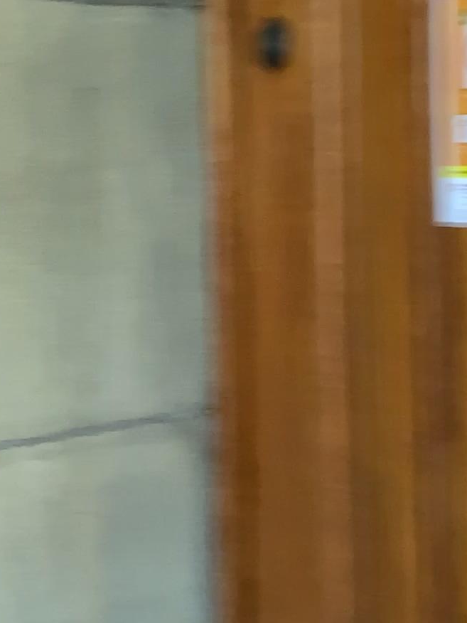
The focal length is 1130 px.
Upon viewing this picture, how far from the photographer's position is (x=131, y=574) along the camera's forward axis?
4.55 feet

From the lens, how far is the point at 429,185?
1.08m

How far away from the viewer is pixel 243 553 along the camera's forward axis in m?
1.44

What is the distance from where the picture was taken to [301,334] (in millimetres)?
1335

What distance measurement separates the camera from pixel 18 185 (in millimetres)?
1249

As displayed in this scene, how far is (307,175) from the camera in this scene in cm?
129

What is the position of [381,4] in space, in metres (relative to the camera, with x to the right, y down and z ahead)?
(0.16, -0.32, 1.16)

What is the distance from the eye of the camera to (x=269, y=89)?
1323 millimetres

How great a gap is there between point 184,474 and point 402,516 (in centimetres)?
32

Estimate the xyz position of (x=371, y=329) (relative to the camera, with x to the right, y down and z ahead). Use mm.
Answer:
(146, 18, 1219)

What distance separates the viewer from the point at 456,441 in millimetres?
1105

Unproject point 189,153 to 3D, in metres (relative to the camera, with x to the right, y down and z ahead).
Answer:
(-0.05, -0.19, 1.38)

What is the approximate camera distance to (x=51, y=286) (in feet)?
4.22
